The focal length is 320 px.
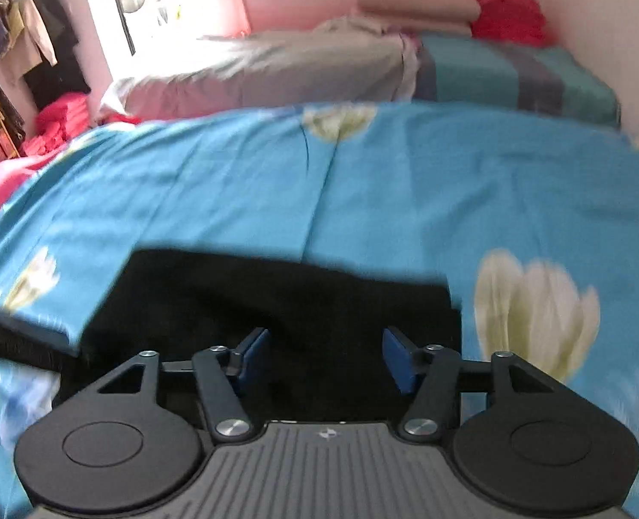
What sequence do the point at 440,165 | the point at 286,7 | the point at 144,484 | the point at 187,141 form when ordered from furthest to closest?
the point at 286,7
the point at 187,141
the point at 440,165
the point at 144,484

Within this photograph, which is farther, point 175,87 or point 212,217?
point 175,87

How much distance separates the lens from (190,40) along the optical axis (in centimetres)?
107.4

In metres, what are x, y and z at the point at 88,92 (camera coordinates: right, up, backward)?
(-1.558, 1.110, -1.512)

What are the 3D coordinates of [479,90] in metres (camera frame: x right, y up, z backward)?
(0.432, 0.461, -0.712)

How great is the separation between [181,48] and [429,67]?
987mm

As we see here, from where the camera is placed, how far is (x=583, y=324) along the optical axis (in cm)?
18.2

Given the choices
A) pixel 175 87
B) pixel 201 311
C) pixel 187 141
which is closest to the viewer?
pixel 201 311

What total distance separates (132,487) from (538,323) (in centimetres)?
24.8

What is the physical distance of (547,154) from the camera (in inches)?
12.61

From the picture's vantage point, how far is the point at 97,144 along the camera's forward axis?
519mm

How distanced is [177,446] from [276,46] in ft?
3.673

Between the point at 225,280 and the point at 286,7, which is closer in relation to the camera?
the point at 225,280

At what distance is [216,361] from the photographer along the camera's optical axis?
8.8 cm

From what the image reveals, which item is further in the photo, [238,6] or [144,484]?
[238,6]

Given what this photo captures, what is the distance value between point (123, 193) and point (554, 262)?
535 mm

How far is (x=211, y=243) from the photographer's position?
12.41 inches

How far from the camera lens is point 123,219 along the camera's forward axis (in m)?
0.367

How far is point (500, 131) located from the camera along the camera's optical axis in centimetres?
36.3

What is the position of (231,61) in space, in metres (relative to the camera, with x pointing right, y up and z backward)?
(-0.277, 0.618, -0.842)

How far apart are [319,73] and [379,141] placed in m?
0.540

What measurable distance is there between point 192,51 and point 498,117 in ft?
3.747

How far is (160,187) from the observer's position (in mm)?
399
